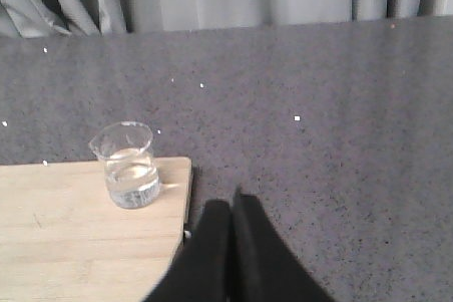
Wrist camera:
lateral gap from the gripper to the wooden board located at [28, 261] - 15.8 cm to the left
fingertip plane to the wooden board - 21.8 cm
TCP vertical move in camera frame for the wooden board - Down
